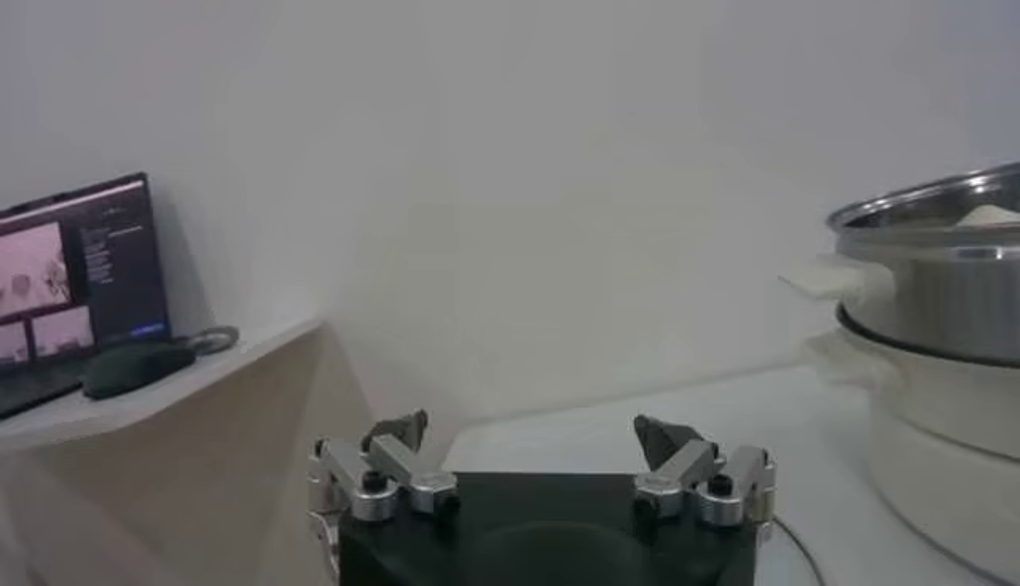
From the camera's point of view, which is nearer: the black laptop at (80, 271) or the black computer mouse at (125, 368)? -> the black computer mouse
